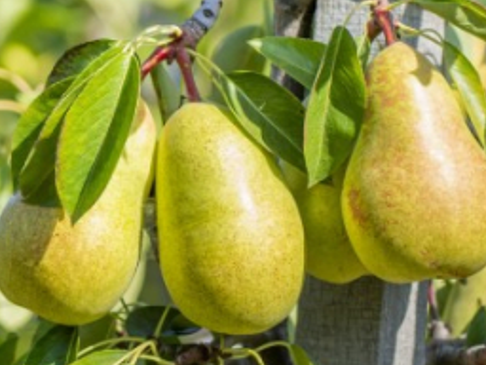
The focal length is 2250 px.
Query: For this image, determine the depth of the green pear at pixel 420,177. (in mm) Answer in a sentence.
Result: The camera is 888 mm from the green pear at pixel 420,177.
